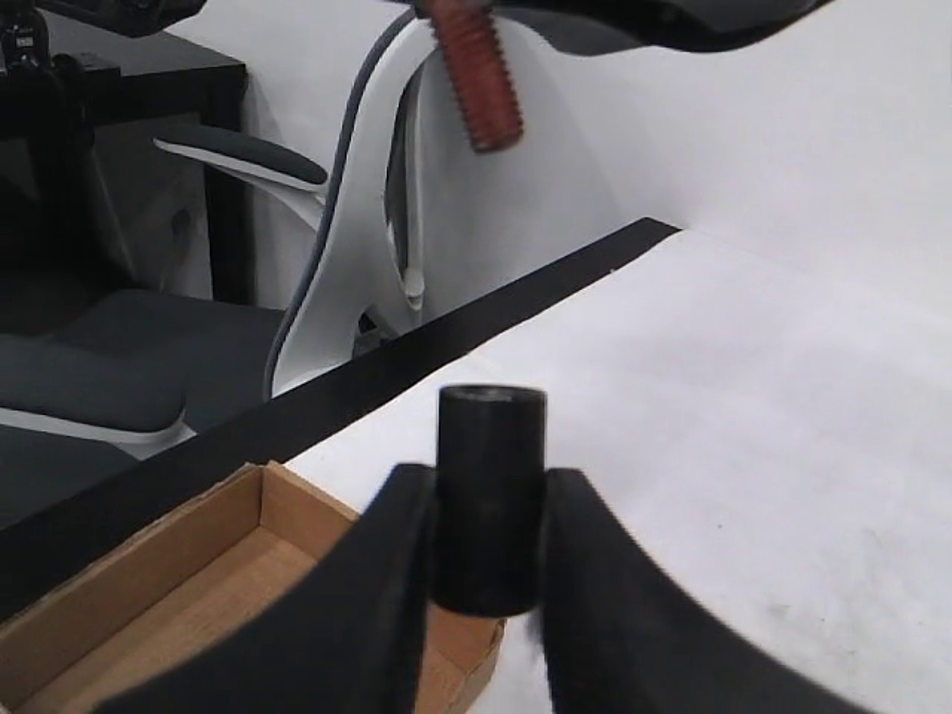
[INFO] the black sleeve at (491, 485)_width: 16mm
[INFO] farther object (the cardboard box at (143, 573) | the black sleeve at (491, 485)): The cardboard box
[INFO] the black sleeve at (491, 485) estimated length: 33mm
